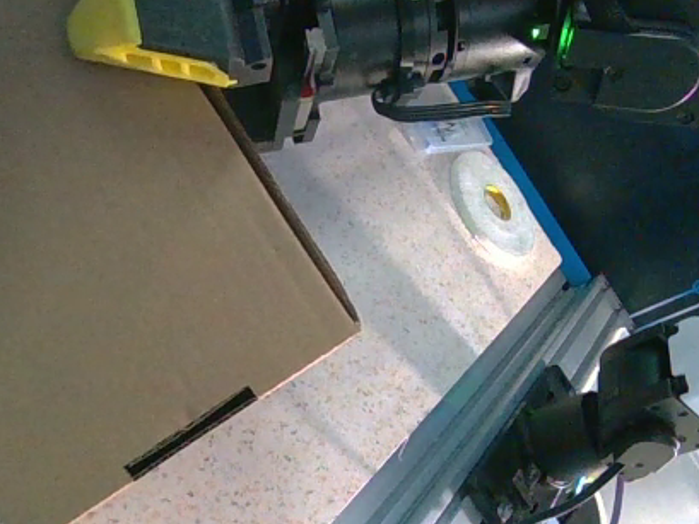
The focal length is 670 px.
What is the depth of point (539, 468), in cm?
52.2
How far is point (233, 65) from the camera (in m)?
0.233
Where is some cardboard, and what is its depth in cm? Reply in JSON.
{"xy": [84, 270], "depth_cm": 25.2}
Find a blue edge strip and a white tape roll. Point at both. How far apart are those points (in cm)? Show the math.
Blue edge strip: at (578, 275), depth: about 78.3 cm
White tape roll: at (491, 205), depth: about 67.9 cm
Gap in the image plane: about 14.6 cm
Depth gap = 78.3 - 67.9 = 10.4 cm
Distance = sqrt(gap in the image plane^2 + depth gap^2) = sqrt(14.6^2 + 10.4^2) = 17.9 cm
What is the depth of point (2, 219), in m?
0.251
